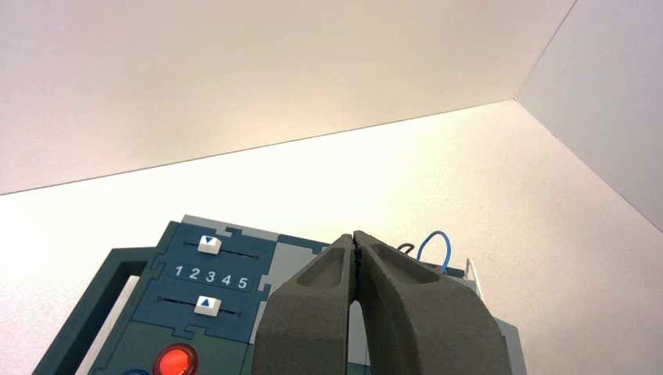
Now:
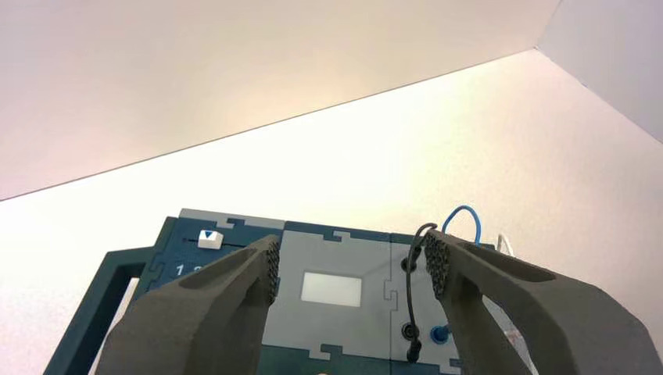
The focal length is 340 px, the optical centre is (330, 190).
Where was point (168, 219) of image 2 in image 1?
[171, 223]
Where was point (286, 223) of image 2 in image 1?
[280, 236]
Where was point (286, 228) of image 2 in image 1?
[279, 240]
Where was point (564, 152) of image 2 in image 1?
[533, 194]
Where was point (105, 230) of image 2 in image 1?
[103, 230]
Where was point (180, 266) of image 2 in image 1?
[180, 267]
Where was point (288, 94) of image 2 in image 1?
[287, 119]
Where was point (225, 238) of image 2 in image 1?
[223, 245]
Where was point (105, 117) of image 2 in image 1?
[118, 125]
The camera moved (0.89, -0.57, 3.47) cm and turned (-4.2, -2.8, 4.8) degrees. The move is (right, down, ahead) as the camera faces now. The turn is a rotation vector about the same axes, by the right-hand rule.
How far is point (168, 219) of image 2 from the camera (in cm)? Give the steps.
Same point in image 1: (171, 223)
Lens distortion: small
With the camera's turn undone = (171, 223) rotated by (4.2, 2.8, -4.8) degrees = (194, 210)
Parallax in x = 194 − 168 = 26 px
Pixels from centre = 194 − 330 = -136 px
Depth = (focal length × move right − pixels from centre × move ahead) ÷ parallax = (340 × 0.89 − (-136) × 3.47) ÷ 26 = (302.6 − (-471.92)) ÷ 26 = 774.52 ÷ 26 = 29.8 cm
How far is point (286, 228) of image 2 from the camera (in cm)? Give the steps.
Same point in image 1: (279, 240)
Lens distortion: small
With the camera's turn undone = (279, 240) rotated by (4.2, 2.8, -4.8) degrees = (299, 218)
Parallax in x = 299 − 286 = 13 px
Pixels from centre = 299 − 330 = -31 px
Depth = (focal length × move right − pixels from centre × move ahead) ÷ parallax = (340 × 0.89 − (-31) × 3.47) ÷ 13 = (302.6 − (-107.57)) ÷ 13 = 410.17 ÷ 13 = 31.6 cm
